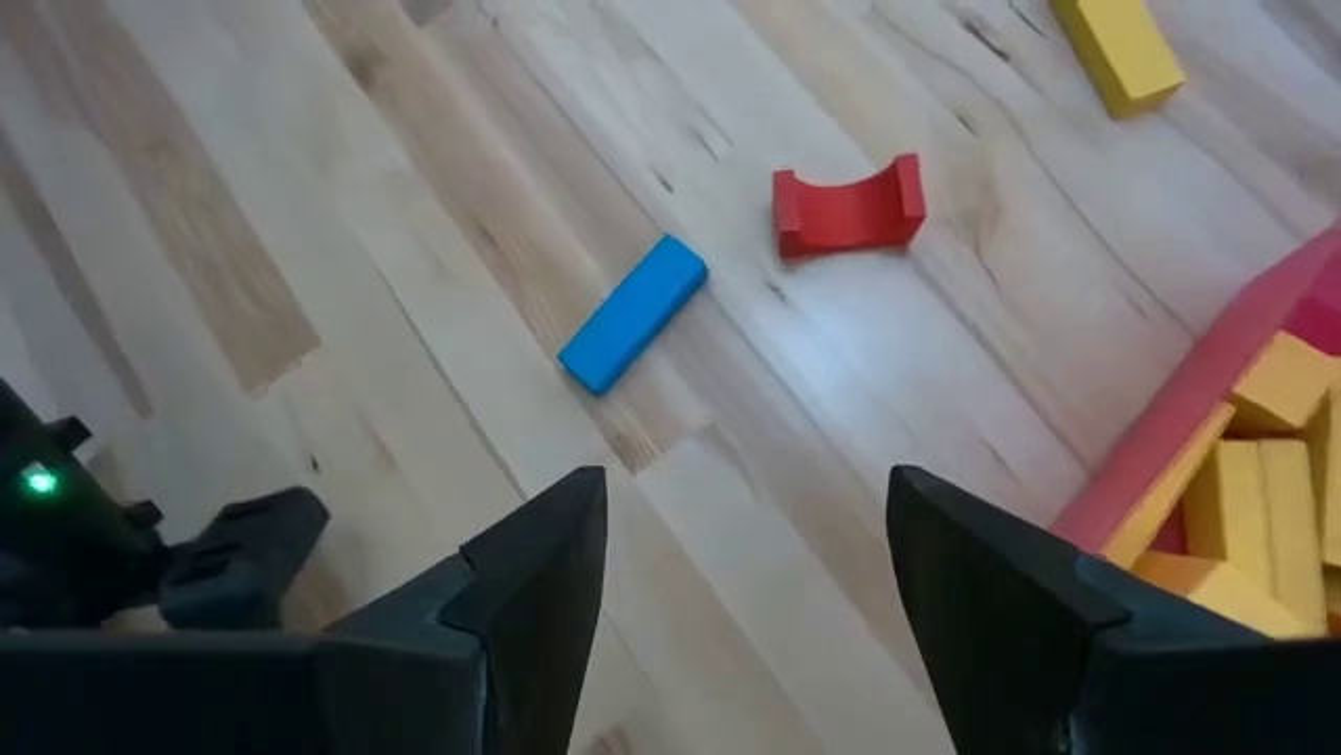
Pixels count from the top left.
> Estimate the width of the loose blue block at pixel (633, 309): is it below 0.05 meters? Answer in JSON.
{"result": true}
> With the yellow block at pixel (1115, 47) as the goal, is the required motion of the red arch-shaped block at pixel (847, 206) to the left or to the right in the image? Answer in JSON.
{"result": "right"}
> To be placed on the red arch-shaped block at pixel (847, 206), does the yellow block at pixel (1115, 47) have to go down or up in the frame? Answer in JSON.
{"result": "down"}
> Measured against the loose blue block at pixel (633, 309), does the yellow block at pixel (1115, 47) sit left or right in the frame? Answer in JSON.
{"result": "right"}
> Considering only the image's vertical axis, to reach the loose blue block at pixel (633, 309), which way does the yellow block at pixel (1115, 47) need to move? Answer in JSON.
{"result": "down"}
